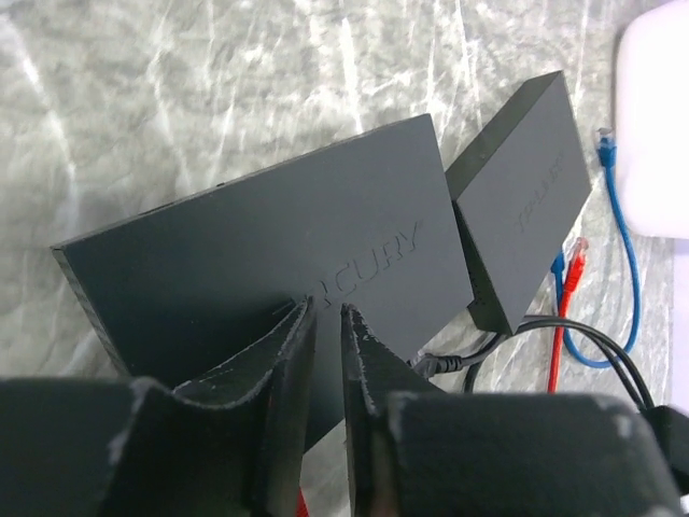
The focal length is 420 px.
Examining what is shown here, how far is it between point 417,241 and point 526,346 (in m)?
0.184

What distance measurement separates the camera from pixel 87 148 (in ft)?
0.419

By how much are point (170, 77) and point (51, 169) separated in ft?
0.163

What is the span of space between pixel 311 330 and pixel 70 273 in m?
0.070

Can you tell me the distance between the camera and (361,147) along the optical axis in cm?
16.7

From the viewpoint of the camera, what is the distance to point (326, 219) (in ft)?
0.512

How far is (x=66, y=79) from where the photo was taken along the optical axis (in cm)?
12.4

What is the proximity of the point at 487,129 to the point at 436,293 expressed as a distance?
0.407ft

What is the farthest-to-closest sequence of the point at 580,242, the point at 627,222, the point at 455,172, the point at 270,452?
the point at 627,222 → the point at 580,242 → the point at 455,172 → the point at 270,452

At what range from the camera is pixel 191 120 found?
0.148 meters

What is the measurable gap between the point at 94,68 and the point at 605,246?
0.457m

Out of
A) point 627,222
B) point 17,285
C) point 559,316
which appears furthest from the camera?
point 627,222

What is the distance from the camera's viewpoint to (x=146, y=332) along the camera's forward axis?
0.116 meters

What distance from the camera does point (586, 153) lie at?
38.5 centimetres

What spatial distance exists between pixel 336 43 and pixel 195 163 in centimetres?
9.0

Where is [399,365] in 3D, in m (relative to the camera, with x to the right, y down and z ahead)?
(0.012, 0.022, 0.089)

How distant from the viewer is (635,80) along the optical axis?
1.325ft

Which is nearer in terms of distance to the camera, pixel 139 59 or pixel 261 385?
pixel 261 385

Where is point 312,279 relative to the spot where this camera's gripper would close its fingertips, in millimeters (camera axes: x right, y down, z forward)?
(-5, -11, 3)

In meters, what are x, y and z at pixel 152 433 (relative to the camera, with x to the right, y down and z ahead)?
(-0.016, 0.015, 0.036)

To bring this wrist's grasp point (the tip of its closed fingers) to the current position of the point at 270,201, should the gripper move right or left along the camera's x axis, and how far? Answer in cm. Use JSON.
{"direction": "left", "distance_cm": 1.8}

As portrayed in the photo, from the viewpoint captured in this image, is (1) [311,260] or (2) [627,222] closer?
(1) [311,260]

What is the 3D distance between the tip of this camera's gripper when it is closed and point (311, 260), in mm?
19

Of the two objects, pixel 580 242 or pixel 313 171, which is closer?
pixel 313 171

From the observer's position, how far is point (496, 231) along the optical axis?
0.775 ft

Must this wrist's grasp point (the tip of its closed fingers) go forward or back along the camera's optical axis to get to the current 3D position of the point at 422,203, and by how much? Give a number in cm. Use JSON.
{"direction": "forward", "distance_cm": 4.1}

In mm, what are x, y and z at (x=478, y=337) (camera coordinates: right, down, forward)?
(88, 50, 274)
